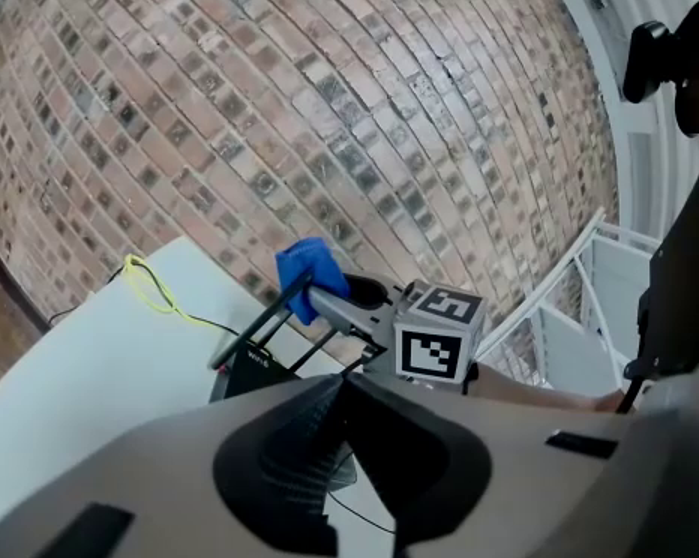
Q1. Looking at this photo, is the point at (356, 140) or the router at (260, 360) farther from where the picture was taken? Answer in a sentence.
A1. For the point at (356, 140) versus the router at (260, 360), the deeper object is the point at (356, 140).

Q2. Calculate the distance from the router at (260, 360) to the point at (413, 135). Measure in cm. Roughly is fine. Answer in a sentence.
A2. The distance of the router at (260, 360) from the point at (413, 135) is about 57 centimeters.

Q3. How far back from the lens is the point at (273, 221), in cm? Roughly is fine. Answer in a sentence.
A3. Looking through the camera, the point at (273, 221) is about 48 centimeters away.

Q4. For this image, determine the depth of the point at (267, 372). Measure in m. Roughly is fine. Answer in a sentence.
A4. The z-distance from the camera to the point at (267, 372) is 0.34 meters.

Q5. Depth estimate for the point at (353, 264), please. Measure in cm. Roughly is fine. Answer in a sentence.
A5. The point at (353, 264) has a depth from the camera of 57 centimeters.

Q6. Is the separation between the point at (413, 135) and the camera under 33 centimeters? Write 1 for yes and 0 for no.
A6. 0

